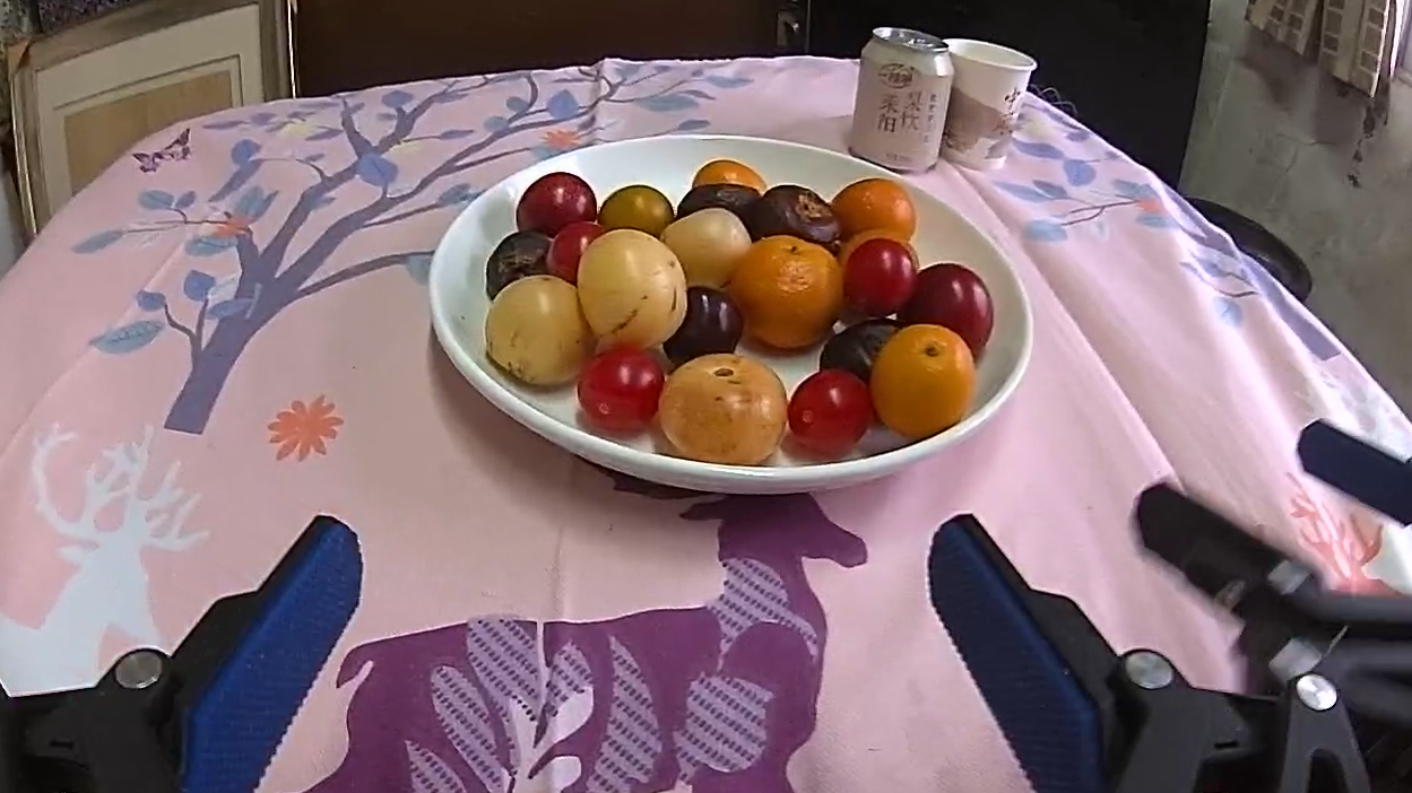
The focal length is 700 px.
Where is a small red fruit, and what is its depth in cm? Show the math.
Location: (555, 200)
Opposite edges: (515, 219), (590, 188)
Size in the image = √((590 - 515)² + (219 - 188)²) = 81 px
True size ≈ 3.8 cm
Distance = focal length × true size / size in the image = 700 × 3.8 / 81 = 32.8 cm
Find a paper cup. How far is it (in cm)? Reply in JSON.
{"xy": [989, 73], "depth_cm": 41.1}
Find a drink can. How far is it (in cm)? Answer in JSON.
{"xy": [908, 68], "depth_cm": 40.4}
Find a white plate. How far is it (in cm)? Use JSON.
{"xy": [650, 159], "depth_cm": 38.5}
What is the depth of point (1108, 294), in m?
0.320
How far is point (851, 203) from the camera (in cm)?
31.3
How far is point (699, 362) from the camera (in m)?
0.229
